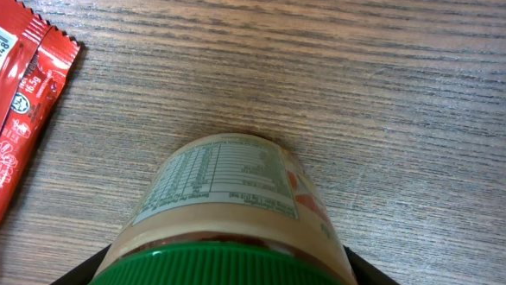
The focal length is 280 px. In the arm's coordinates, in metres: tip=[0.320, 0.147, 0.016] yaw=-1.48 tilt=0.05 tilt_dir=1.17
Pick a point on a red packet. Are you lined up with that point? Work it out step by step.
Red packet: pixel (19, 55)
Going straight down, the gripper lands at: (229, 207)
Error right in the image: about -0.073 m
Error up in the image: about 0.063 m
Image right, in the arm's axes = (cos(yaw), sin(yaw)) = (cos(-1.48), sin(-1.48)) = (0.091, -0.996)
Image up, in the arm's axes = (-sin(yaw), cos(yaw)) = (0.996, 0.091)
Move = error right * image right + error up * image up = -0.073 * (0.091, -0.996) + 0.063 * (0.996, 0.091) = (0.056, 0.078) m
New position = tip + move = (0.320, 0.147) + (0.056, 0.078) = (0.376, 0.225) m
Distance to move = sqrt(0.056^2 + 0.078^2) = 0.096 m
Lined up (within 0.02 m)? 0.096 >= 0.02, so no
